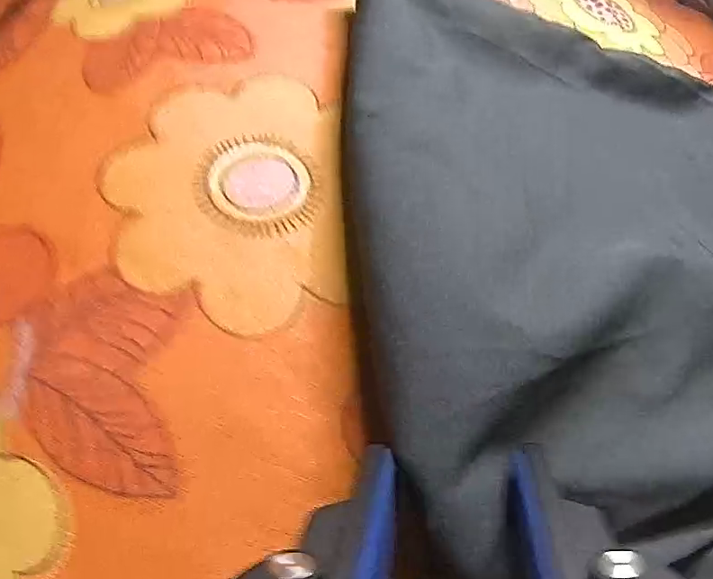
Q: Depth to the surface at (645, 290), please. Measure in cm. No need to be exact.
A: It's about 14 centimetres away.
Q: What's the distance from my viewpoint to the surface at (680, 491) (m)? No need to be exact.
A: I'd say 0.11 metres.
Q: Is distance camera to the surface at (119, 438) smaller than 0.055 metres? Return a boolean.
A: false
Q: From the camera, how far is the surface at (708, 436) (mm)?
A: Depth: 121 millimetres.
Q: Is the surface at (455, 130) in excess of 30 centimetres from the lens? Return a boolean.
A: false
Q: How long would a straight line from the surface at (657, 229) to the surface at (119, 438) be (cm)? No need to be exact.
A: Roughly 17 centimetres.
